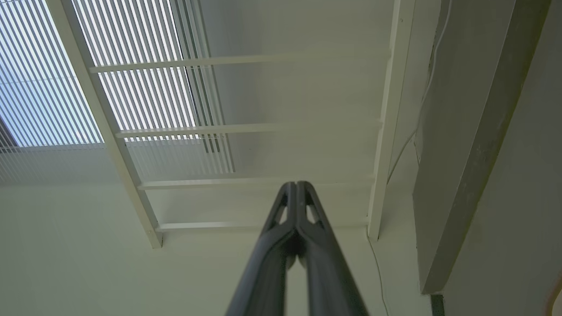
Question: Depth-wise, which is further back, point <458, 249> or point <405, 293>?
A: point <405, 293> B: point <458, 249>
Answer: A: point <405, 293>

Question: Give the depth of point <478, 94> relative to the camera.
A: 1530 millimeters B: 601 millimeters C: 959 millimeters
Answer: B: 601 millimeters

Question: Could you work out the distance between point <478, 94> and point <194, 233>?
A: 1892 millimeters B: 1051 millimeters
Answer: B: 1051 millimeters

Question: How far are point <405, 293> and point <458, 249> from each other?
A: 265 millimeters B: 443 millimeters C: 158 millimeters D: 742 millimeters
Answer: A: 265 millimeters

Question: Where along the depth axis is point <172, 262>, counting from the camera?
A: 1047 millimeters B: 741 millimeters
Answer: A: 1047 millimeters

